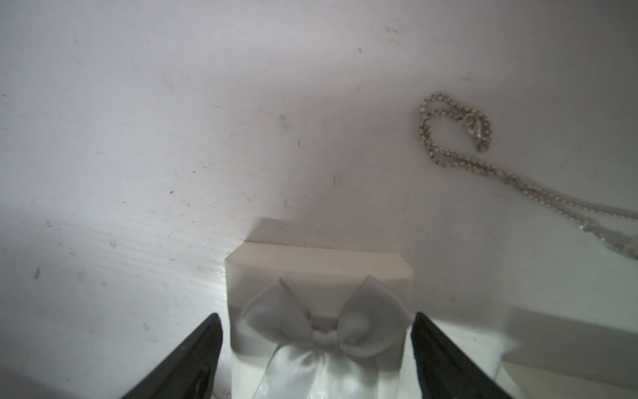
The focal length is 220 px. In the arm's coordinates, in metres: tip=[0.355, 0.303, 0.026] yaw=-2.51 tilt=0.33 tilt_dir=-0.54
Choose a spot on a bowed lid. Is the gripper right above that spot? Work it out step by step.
Bowed lid: pixel (318, 264)
Going straight down, the gripper lands at: (318, 324)
Gap right in the picture ≈ -0.001 m
Gap up in the picture ≈ 0.026 m
Picture right, in the arm's axes = (cos(yaw), sin(yaw)) = (cos(-2.51), sin(-2.51)) = (-0.807, -0.590)
Picture up, in the arm's axes = (-sin(yaw), cos(yaw)) = (0.590, -0.807)
Move = gap right × picture right + gap up × picture up = -0.001 × (-0.807, -0.590) + 0.026 × (0.590, -0.807) = (0.016, -0.020) m
New position = tip + move = (0.355, 0.303) + (0.016, -0.020) = (0.371, 0.283) m
Distance to move = √(0.016² + (-0.020)²) = 0.026 m
Lined up (within 0.02 m)? 0.026 ≥ 0.02, so no
